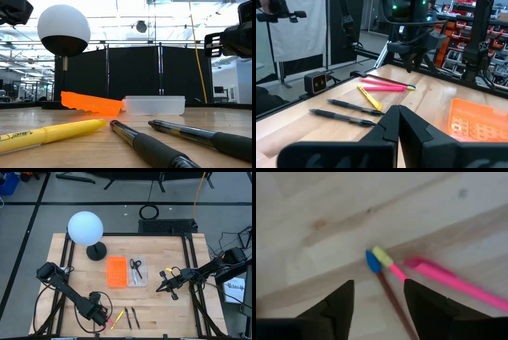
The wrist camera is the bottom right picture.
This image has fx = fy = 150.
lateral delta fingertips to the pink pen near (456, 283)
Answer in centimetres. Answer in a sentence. The lateral move that lines the hand up with the pink pen near (456, 283) is 8.2 centimetres right.
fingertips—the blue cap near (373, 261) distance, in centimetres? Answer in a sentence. From the end effector fingertips to the blue cap near (373, 261) it is 5.7 centimetres.
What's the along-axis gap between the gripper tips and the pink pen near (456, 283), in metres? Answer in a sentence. Measured along the approach axis, the fingertips are short of the pink pen near (456, 283) by 0.037 metres.
